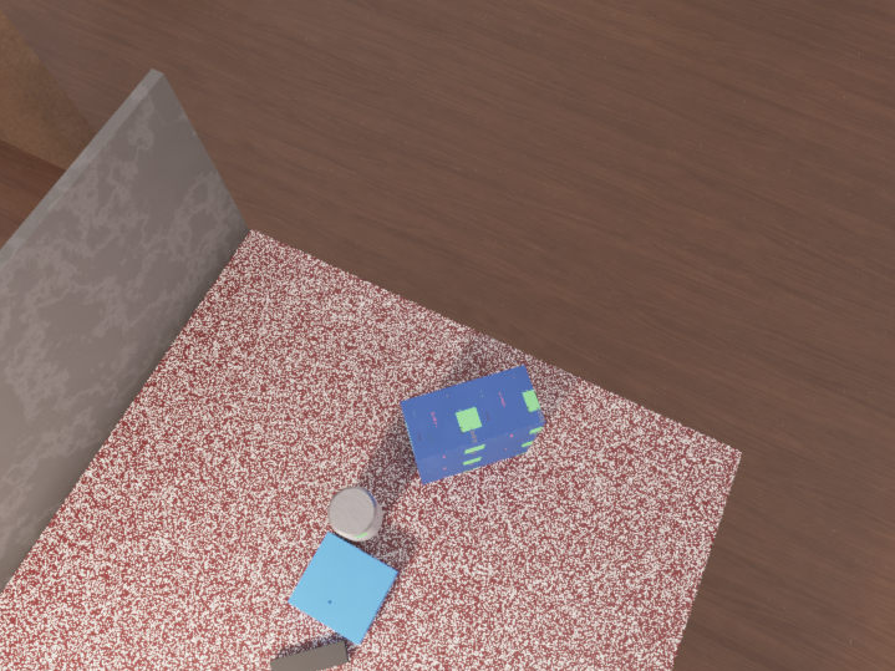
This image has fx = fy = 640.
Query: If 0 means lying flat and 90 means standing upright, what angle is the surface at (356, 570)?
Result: approximately 0°
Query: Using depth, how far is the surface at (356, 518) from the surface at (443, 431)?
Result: approximately 20.6 centimetres
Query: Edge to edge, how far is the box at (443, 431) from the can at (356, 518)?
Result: approximately 7.8 centimetres
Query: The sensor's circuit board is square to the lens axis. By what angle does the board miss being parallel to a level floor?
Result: approximately 21°
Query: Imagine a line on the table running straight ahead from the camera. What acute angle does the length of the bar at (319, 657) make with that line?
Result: approximately 75°
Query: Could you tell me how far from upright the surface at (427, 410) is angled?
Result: approximately 90°
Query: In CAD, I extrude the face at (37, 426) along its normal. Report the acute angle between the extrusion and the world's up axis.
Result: approximately 90°
